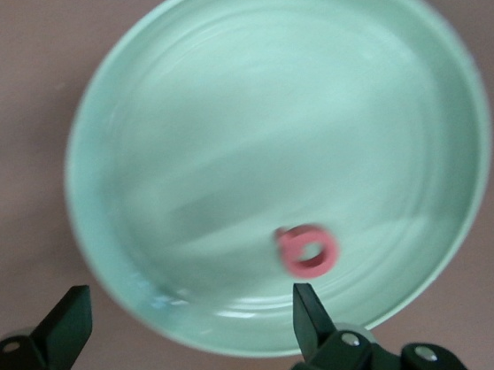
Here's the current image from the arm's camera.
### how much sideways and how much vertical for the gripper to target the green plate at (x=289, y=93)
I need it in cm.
4.8 cm right, then 9.4 cm up.

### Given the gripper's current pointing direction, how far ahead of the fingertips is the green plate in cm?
1.5 cm.

